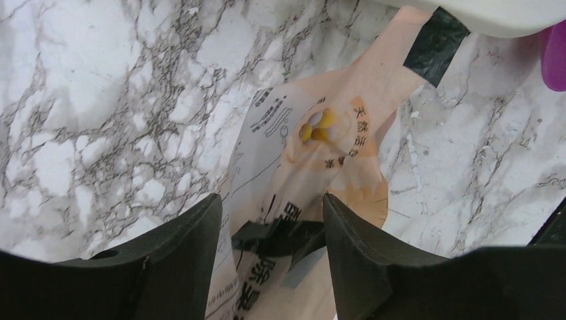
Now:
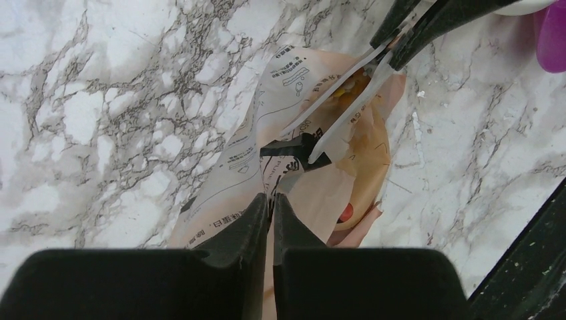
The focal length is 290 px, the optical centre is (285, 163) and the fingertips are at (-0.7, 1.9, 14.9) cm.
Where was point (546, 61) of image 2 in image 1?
[550, 79]
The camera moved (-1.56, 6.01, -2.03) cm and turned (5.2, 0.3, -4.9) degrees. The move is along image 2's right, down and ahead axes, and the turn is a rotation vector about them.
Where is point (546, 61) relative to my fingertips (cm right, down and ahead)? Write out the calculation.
Same point in image 1: (550, 79)
Lens distortion: small
Corrected for the turn = (550, 79) rotated by (-5.2, -0.3, 4.9) degrees = (547, 129)
Parallax in y = 129 − 61 = 68 px
Pixels from centre = 129 − 163 = -34 px
Depth = (focal length × move down − pixels from centre × move ahead) ÷ parallax = (290 × 6.01 − (-34) × (-2.03)) ÷ 68 = (1742.9 − 69.02) ÷ 68 = 1673.88 ÷ 68 = 24.6 cm
Right of the camera ≈ 22.4 cm
Down from the camera ≈ -8.8 cm
Offset = (right, down, depth) − fingertips = (22.4, -8.8, 24.6) − (-0.7, 1.9, 14.9) = (23.1, -10.7, 9.7) cm
Would closing now pinch that exact spot? no
